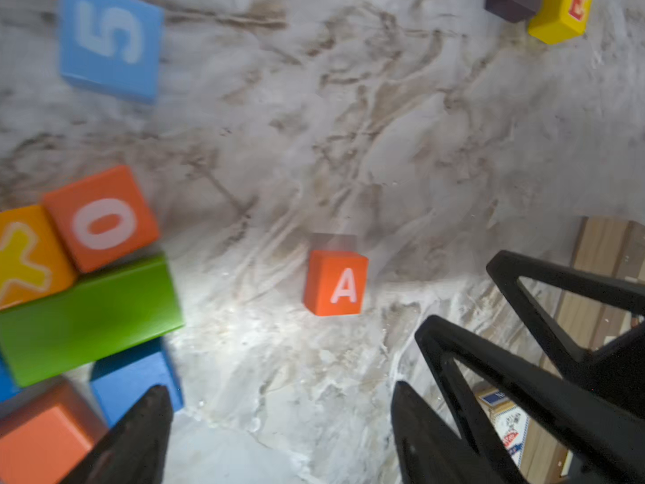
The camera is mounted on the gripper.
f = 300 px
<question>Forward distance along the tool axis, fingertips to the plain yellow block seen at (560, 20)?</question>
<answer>I'd say 15.7 cm.</answer>
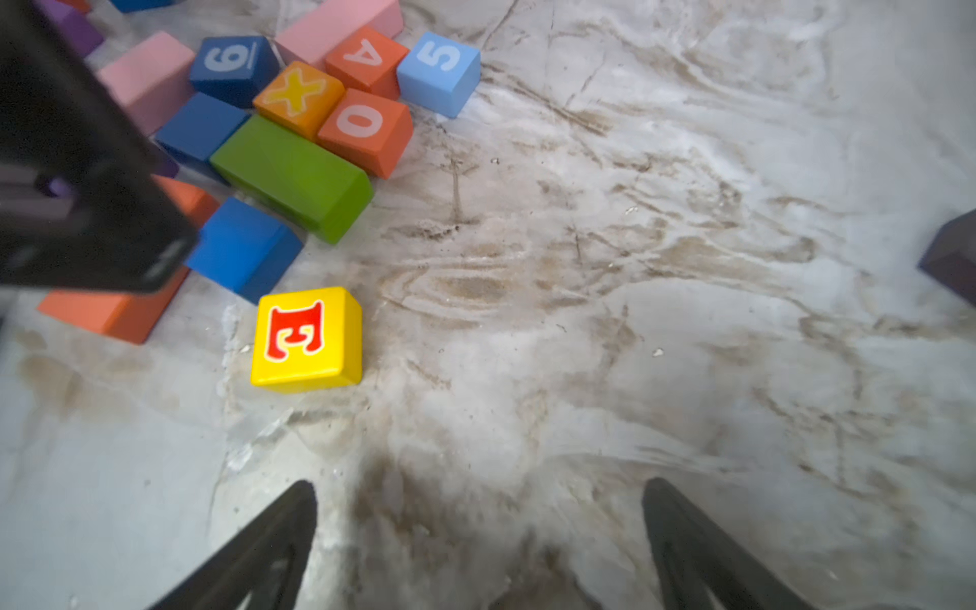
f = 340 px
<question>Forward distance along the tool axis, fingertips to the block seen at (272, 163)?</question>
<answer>I'd say 8.5 cm.</answer>
